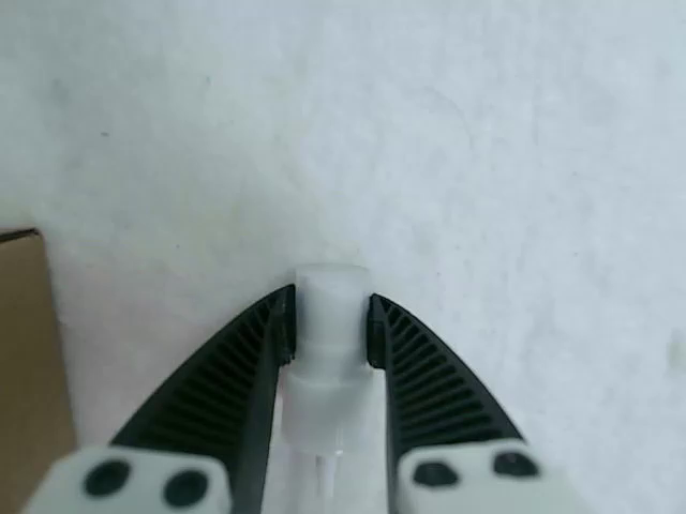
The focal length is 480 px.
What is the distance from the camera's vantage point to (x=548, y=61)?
0.145 m

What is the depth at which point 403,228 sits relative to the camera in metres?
0.157

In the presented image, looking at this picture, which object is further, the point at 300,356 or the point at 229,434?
the point at 300,356

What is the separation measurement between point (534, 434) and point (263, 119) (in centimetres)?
14.8

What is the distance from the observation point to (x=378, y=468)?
0.576ft

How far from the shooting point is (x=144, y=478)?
73mm

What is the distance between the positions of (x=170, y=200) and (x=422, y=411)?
0.323 ft

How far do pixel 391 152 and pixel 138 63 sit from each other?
0.077 m

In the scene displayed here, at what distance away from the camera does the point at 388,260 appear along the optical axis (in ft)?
0.524

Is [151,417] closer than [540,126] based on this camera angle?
Yes

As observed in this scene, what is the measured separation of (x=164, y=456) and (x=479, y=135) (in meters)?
0.124

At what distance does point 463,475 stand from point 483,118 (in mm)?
110

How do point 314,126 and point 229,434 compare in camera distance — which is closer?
point 229,434

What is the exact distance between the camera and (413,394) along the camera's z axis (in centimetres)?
10.0

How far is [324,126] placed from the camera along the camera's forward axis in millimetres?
147

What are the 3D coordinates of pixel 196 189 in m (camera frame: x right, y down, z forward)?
(-0.047, -0.021, 0.147)

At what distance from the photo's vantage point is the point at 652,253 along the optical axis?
6.52 inches

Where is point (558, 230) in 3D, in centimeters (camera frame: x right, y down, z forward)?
(6.9, -0.9, 16.2)

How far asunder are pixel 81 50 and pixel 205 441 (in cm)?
11.6

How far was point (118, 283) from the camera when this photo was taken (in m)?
0.152

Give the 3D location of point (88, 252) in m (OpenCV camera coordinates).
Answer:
(-0.081, -0.002, 0.149)
